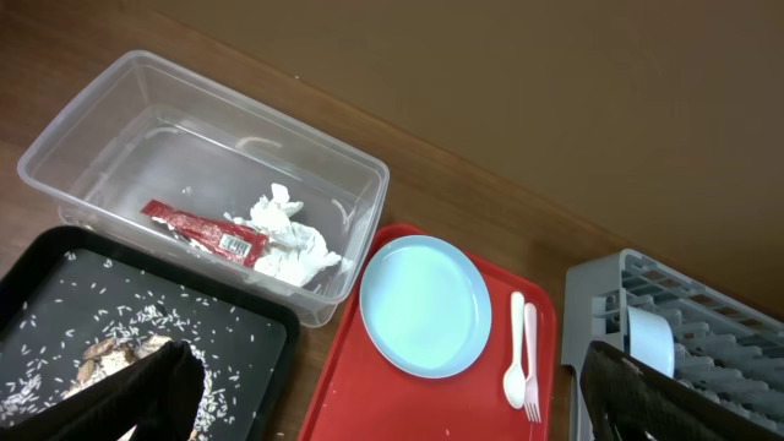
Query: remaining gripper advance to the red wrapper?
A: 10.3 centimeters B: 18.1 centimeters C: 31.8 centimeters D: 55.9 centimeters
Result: C
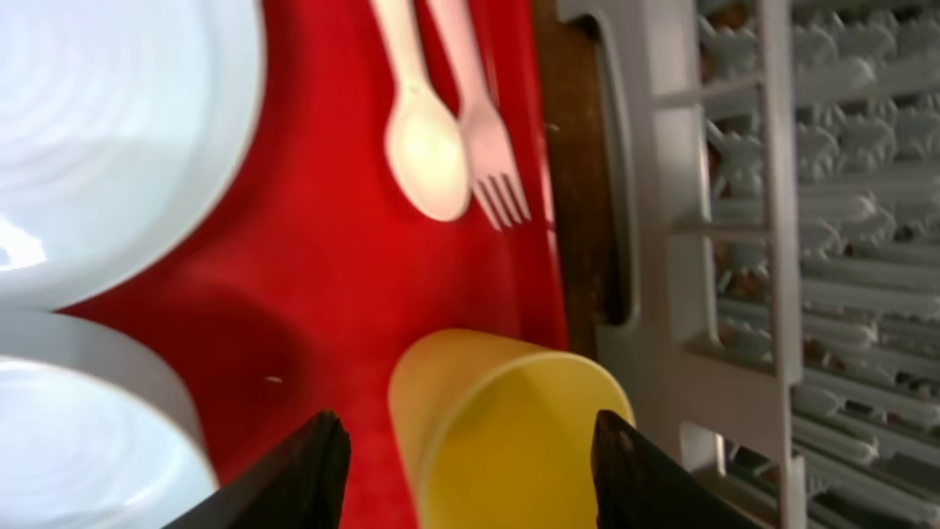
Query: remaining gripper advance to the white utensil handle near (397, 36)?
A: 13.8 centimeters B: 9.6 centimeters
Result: A
